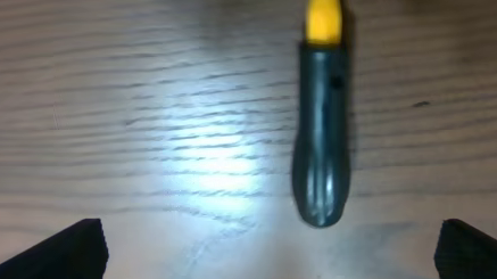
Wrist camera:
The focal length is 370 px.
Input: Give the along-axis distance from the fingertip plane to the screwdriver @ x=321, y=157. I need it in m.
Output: 0.049 m
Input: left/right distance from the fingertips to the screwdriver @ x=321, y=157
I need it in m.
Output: Right by 0.020 m
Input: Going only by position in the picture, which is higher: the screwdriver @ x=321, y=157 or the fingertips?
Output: The screwdriver @ x=321, y=157
